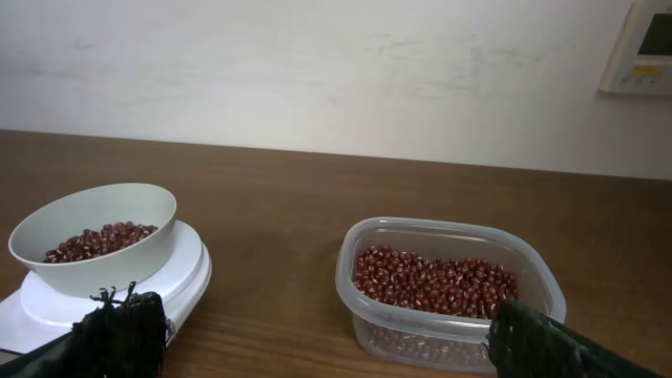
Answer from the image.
**Is the surface at (x=83, y=17) more distant from the camera than 100 centimetres? Write 1 for yes and 0 for no.**
0

**Is the surface at (x=422, y=336) less than 60 centimetres out from the lens? Write 1 for yes and 0 for no.**
1

**Tell me the distance between the camera and the surface at (x=578, y=263).**
roughly 38.2 centimetres

**What's the camera depth reading for the surface at (x=518, y=251)?**
roughly 28.6 centimetres

**In three-dimensional space, how far apart are the surface at (x=83, y=17) and the surface at (x=422, y=336)?**
roughly 72.4 centimetres

**Distance of the surface at (x=404, y=356) from the lens?**
roughly 25.8 centimetres

**I'm trying to tell which is farther from the camera, the surface at (x=447, y=154) or the surface at (x=521, y=65).**
the surface at (x=447, y=154)

